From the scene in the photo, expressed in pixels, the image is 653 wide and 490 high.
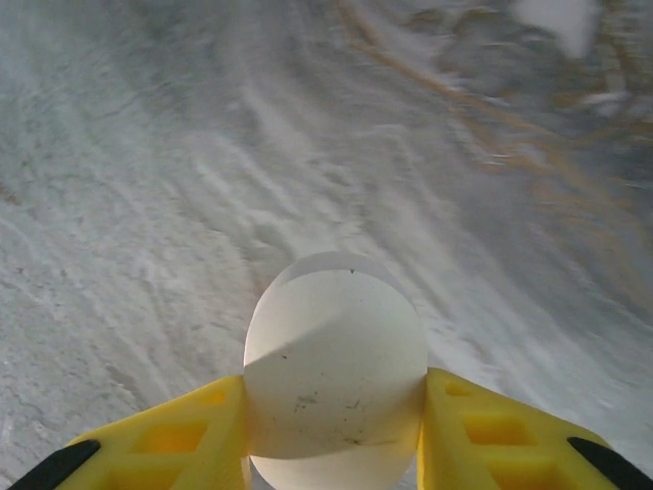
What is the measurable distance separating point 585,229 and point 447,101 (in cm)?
5.4

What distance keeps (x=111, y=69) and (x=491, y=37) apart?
4.09 inches

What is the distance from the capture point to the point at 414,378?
0.084 metres

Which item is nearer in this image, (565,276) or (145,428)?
(145,428)

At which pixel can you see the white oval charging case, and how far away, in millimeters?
(335, 352), 82 millimeters

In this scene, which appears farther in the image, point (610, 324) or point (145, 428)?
point (610, 324)

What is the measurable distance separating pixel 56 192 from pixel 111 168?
19 mm

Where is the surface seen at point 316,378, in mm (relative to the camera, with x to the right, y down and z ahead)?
(-2, 28, 83)

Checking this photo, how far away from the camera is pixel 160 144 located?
0.114 m

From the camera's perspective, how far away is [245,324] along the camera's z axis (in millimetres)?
124

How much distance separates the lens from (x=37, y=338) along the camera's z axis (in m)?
0.129

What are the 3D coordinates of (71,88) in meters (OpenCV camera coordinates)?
(-0.073, -0.045, 0.112)

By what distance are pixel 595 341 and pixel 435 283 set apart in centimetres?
5.2

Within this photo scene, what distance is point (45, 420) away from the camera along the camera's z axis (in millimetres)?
135

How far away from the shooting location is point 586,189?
0.363 feet

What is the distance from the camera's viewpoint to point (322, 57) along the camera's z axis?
0.352 feet

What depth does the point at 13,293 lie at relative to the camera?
12.6cm
